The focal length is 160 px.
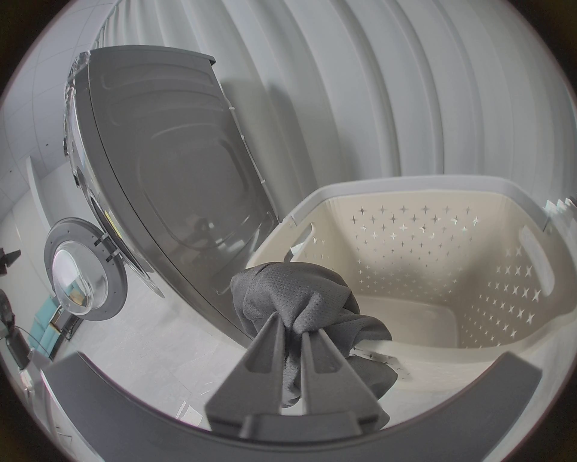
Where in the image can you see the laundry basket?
(433, 183)

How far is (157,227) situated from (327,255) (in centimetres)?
32.8

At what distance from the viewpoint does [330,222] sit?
32.2 cm

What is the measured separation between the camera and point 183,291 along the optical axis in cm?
23.9

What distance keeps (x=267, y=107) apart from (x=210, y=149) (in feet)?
1.17

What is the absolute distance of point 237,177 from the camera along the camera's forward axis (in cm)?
39.7

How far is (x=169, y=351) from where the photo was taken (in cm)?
46.0

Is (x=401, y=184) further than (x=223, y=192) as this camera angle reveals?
No

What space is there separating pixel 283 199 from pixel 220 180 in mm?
344

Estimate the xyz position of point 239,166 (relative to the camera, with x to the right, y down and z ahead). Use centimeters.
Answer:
(-13.9, -17.9, 40.8)

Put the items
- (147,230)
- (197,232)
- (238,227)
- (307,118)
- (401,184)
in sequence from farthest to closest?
1. (307,118)
2. (238,227)
3. (197,232)
4. (401,184)
5. (147,230)

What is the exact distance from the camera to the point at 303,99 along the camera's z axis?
1.400 ft

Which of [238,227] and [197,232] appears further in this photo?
[238,227]

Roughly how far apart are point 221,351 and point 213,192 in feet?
1.71

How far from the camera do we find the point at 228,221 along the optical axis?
359 mm

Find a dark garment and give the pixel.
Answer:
[300, 291]

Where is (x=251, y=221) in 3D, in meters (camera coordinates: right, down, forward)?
(-0.107, -0.024, 0.431)

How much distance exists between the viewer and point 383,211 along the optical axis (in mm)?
272

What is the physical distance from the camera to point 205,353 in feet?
1.43
